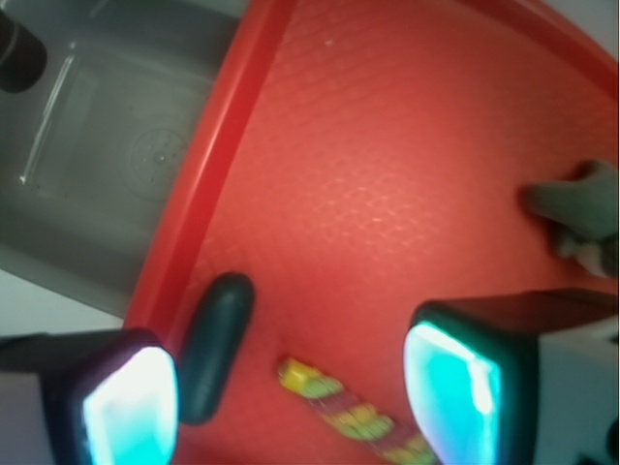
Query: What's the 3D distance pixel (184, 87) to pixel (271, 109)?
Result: Roughly 5.0 centimeters.
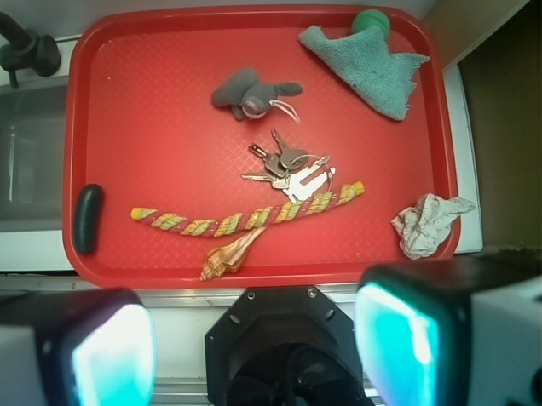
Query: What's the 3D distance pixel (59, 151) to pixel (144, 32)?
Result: Roughly 17.2 centimeters.
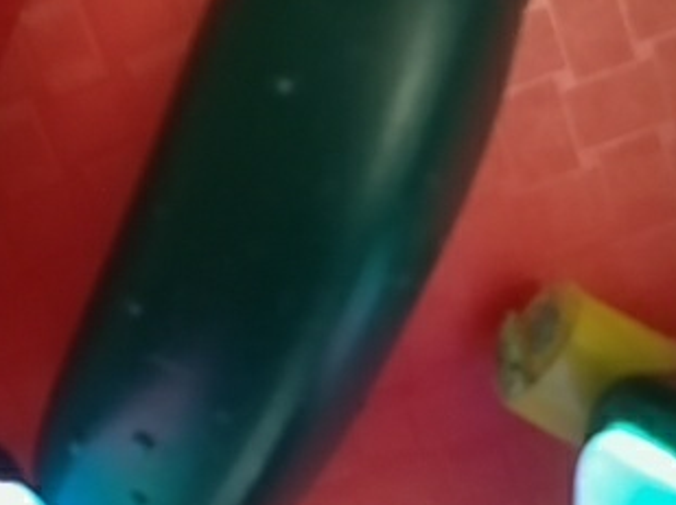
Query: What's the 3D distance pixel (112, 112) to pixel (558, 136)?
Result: Roughly 5.4 centimeters.
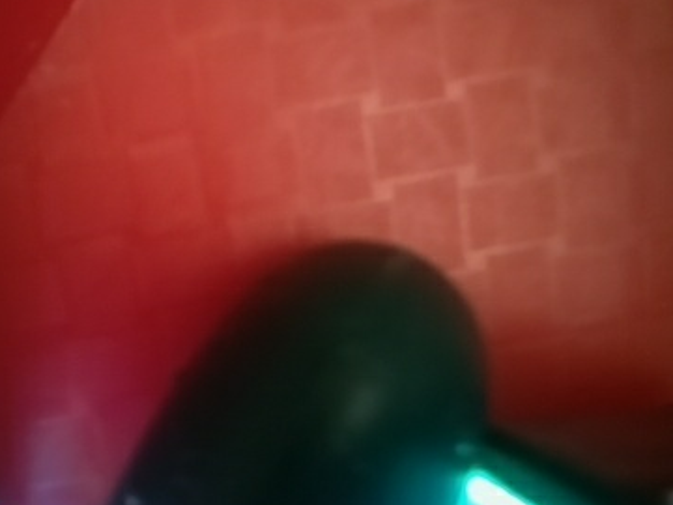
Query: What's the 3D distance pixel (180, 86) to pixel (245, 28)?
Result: Roughly 1.1 centimeters.
